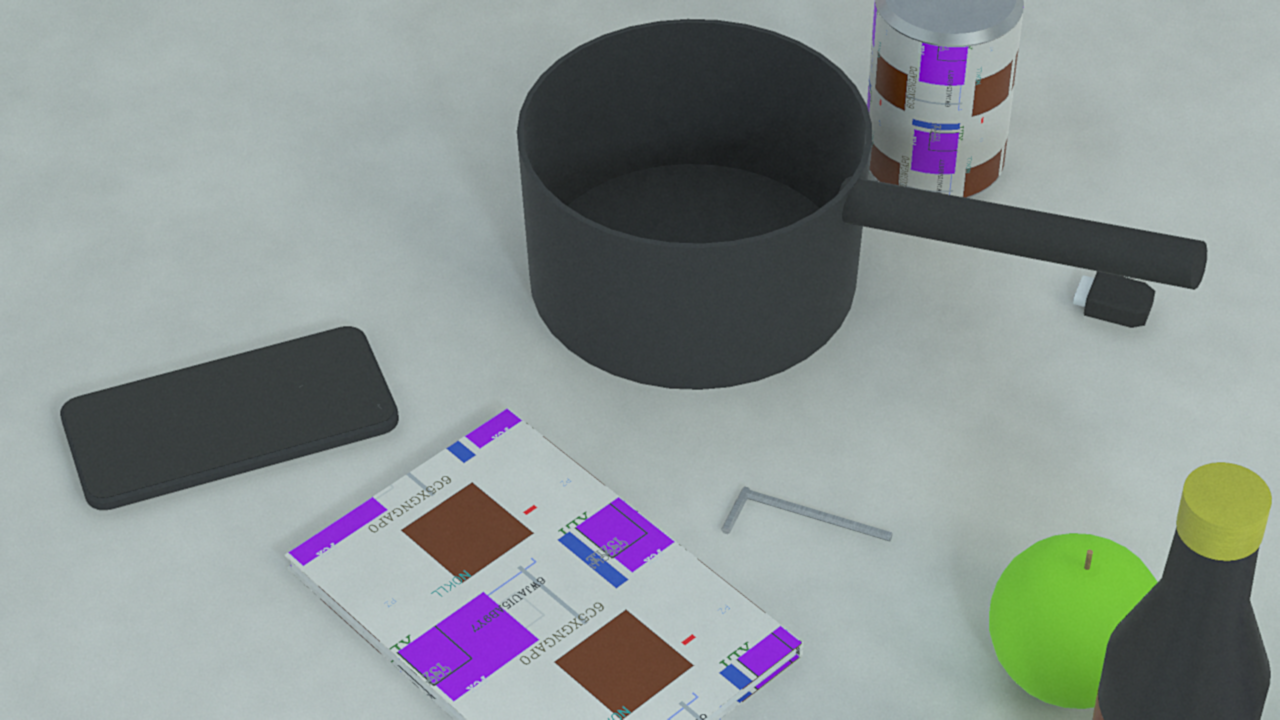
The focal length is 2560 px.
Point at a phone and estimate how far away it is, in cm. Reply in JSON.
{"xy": [227, 417], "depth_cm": 120.9}
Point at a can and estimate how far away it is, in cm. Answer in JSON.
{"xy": [942, 92], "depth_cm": 126.9}
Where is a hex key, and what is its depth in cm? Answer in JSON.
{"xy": [800, 511], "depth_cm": 117.1}
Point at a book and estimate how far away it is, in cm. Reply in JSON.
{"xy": [538, 592], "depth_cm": 113.0}
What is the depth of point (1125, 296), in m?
1.257
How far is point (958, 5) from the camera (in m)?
1.264
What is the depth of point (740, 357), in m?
1.219
